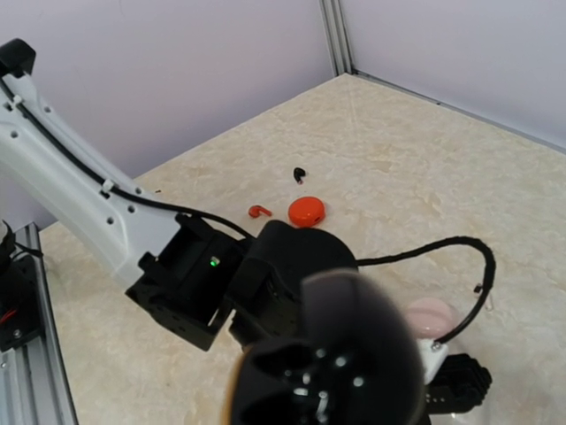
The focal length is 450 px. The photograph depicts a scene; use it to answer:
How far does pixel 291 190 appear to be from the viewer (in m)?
0.664

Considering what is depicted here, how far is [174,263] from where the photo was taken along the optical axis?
322mm

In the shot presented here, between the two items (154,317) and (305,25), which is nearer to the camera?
(154,317)

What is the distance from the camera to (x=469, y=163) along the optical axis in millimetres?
610

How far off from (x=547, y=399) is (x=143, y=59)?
78.5cm

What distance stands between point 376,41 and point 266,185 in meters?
0.419

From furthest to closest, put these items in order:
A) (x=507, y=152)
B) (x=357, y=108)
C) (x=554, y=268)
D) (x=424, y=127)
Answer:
(x=357, y=108) > (x=424, y=127) > (x=507, y=152) > (x=554, y=268)

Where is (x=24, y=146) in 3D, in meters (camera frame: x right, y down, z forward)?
(-0.178, -0.046, 0.290)

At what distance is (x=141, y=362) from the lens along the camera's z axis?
48.0 cm

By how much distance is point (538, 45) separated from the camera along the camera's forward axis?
564 millimetres

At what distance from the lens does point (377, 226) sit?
55.9 cm

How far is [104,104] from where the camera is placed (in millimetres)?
781

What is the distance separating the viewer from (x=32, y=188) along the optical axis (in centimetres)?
30.8

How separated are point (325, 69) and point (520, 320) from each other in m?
0.745

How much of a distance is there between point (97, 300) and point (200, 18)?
0.538 m

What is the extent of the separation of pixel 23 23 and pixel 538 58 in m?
0.796

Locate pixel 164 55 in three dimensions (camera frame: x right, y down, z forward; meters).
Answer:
(-0.212, -0.291, 0.796)

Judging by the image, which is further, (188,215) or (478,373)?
(188,215)

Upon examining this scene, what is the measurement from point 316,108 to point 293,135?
10.2 cm

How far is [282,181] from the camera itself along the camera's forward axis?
2.260 feet

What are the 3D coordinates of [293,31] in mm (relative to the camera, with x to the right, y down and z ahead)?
(31, -381, 912)

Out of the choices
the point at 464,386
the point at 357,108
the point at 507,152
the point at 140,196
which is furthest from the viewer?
the point at 357,108

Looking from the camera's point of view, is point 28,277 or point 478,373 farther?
point 28,277
